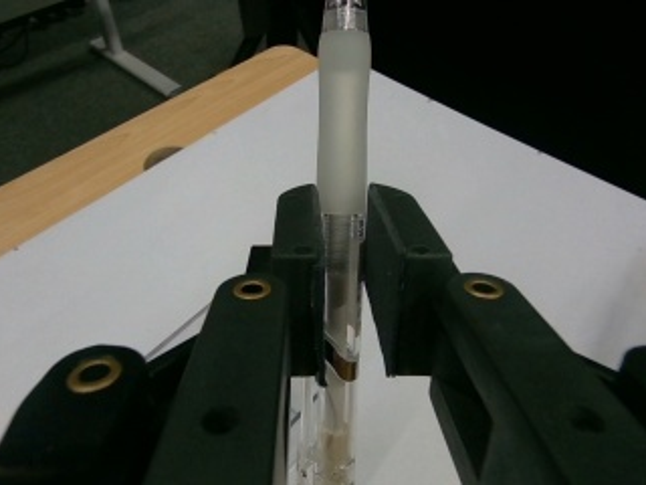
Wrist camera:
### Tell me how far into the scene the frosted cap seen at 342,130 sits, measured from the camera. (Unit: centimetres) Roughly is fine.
10 cm.

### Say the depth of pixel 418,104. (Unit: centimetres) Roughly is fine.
48 cm.

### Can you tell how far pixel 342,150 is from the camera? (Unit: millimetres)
100 mm.

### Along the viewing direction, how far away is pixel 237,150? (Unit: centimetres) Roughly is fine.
42 cm.

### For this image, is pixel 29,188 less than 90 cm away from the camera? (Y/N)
Y.

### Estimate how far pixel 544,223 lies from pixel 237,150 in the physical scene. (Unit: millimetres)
282 mm.

